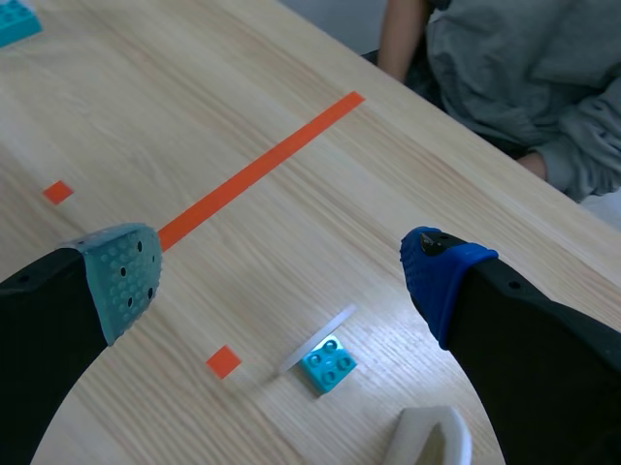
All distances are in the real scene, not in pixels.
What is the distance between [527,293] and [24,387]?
0.348 feet

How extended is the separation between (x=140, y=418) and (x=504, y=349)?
0.273 metres

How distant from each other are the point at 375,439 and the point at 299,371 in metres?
0.077

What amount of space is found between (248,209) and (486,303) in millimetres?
301

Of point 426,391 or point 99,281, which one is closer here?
point 99,281

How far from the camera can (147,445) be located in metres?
0.261

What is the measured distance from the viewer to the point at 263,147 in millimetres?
406

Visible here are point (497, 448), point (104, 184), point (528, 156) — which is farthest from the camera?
point (528, 156)

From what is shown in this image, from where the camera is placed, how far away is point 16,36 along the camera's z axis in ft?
1.377

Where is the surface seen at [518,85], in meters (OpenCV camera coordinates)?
(0.329, -0.235, 0.608)

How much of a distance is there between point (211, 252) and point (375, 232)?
0.522ft

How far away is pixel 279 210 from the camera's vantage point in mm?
372

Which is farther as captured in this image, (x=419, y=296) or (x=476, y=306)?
(x=419, y=296)

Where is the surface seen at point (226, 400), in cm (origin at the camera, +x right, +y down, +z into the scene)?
(-6.7, 12.8, 28.4)

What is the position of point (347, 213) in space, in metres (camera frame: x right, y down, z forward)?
(0.033, -0.017, 0.384)

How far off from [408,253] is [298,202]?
0.872 feet

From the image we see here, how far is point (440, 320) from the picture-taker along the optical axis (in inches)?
4.13

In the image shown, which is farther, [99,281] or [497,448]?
[497,448]

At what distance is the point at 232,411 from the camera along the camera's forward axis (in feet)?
0.921

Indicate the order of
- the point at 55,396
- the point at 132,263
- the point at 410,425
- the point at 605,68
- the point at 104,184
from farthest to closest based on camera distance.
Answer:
the point at 605,68 → the point at 104,184 → the point at 410,425 → the point at 132,263 → the point at 55,396

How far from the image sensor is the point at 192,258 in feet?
1.092

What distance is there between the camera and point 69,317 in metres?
0.088

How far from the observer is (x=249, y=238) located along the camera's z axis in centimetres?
35.2
